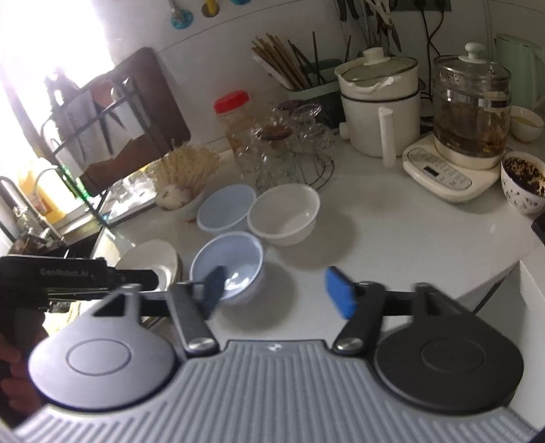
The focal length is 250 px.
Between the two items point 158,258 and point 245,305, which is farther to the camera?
point 158,258

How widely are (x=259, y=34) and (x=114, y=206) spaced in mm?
657

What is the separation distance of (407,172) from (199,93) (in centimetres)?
54.2

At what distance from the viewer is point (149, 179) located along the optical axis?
64.6 centimetres

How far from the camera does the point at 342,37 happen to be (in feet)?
1.765

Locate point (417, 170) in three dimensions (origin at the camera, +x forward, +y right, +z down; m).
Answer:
(0.384, 0.243, -0.071)

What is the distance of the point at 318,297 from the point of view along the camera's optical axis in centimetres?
32.4

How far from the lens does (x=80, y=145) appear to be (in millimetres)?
473

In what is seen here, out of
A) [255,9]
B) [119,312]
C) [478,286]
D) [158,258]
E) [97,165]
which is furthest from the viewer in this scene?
[97,165]

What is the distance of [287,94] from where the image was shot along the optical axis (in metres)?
0.548

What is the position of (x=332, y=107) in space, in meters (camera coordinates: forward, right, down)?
(0.562, 0.134, -0.252)

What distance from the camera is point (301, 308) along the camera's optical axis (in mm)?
318

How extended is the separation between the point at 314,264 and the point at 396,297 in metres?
0.287

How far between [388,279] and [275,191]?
24.0 cm

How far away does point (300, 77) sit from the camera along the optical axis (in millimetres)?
531

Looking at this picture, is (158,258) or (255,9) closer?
(158,258)

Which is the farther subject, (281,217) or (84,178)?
(84,178)

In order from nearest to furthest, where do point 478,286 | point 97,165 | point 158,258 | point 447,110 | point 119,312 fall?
point 119,312 < point 478,286 < point 447,110 < point 158,258 < point 97,165

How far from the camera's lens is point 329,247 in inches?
14.88

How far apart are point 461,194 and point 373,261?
0.182m

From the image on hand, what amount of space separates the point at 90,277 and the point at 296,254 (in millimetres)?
298

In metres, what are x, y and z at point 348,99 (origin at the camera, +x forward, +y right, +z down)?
(0.441, 0.140, -0.218)

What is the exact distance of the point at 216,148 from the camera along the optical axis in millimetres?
713
